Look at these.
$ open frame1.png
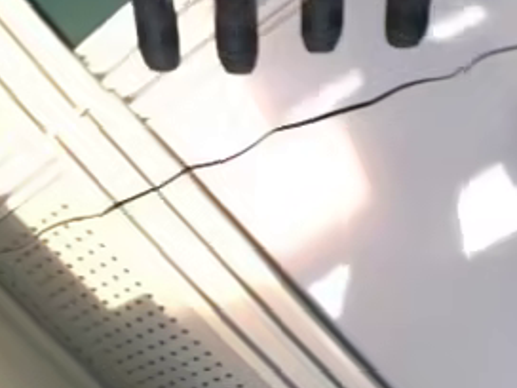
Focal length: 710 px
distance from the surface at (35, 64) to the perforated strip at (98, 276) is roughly 29 centimetres
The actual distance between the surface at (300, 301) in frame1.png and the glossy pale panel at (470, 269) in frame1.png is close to 20 centimetres.
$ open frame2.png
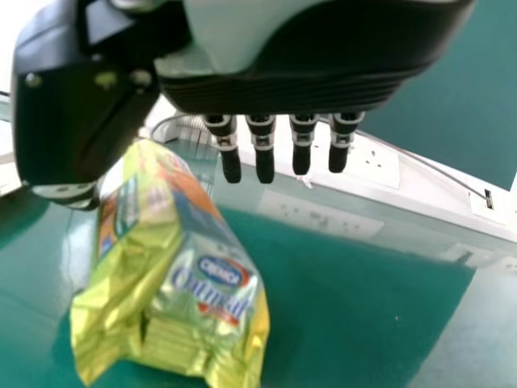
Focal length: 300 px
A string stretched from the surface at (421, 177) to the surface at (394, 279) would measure 40 centimetres.
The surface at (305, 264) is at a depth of 20 centimetres.
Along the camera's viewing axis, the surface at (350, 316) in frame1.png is 86 centimetres out.
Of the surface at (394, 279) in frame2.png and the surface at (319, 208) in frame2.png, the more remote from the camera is the surface at (319, 208) in frame2.png.
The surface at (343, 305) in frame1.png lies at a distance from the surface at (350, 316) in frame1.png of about 2 centimetres.
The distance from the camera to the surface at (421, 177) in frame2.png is 55 centimetres.
